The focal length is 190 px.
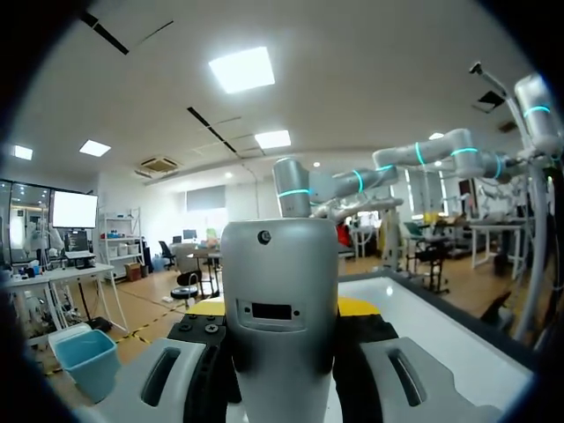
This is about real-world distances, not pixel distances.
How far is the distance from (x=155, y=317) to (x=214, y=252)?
1194 mm

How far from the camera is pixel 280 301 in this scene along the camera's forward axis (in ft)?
0.21

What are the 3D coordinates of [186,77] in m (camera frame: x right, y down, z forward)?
(-1.069, -1.507, 1.348)

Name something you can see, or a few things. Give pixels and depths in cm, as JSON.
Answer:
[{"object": "probe", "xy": [281, 326], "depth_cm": 6.4}]

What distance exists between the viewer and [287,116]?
2.55m

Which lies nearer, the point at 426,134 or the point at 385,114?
the point at 385,114

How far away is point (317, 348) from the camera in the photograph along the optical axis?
0.211 feet

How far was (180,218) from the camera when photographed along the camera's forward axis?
5.28m

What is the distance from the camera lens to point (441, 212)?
3.66 m

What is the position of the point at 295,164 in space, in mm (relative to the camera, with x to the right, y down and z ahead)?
(28, -165, 556)

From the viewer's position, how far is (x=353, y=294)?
22.21 inches

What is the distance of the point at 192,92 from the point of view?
64.68 inches

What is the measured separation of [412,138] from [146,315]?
559.2 cm

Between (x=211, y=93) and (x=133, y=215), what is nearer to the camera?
(x=211, y=93)

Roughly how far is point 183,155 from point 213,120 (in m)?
1.43

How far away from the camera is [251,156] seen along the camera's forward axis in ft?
13.16

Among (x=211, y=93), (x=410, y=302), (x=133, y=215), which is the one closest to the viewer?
(x=410, y=302)

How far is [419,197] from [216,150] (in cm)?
493.8
